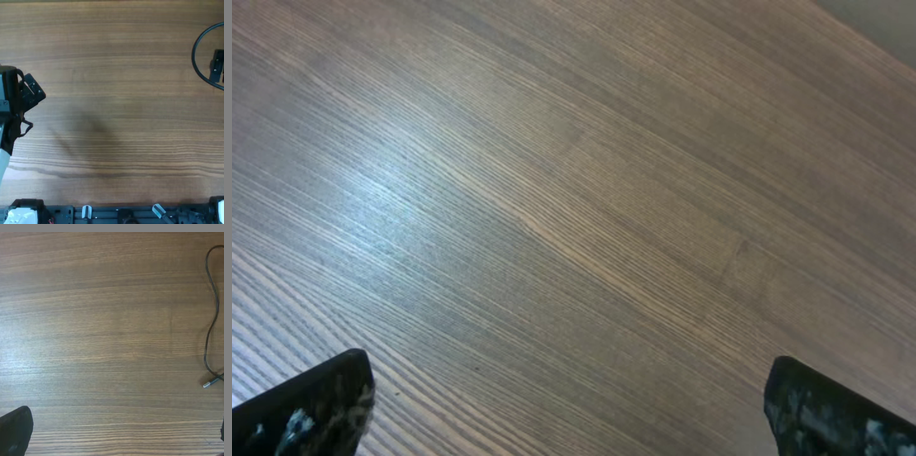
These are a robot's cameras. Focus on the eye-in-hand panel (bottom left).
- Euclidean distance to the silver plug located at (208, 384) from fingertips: 31.9 cm.
